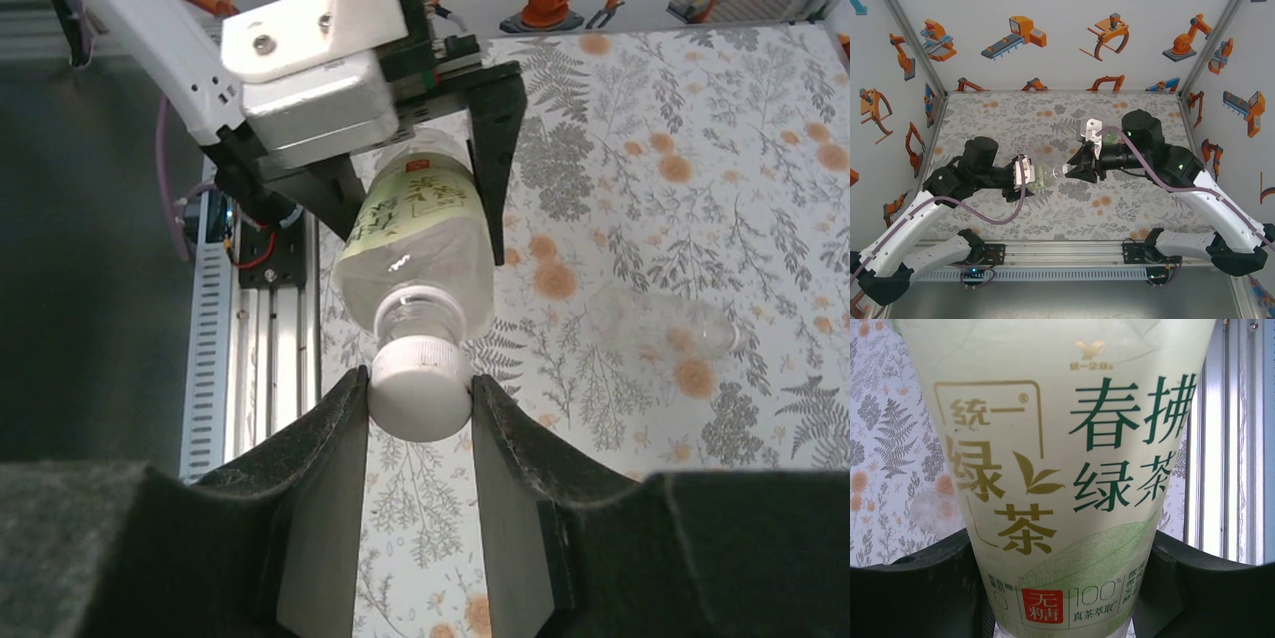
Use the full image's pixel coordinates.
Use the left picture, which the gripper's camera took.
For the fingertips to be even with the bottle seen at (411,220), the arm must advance 7.0 centimeters.
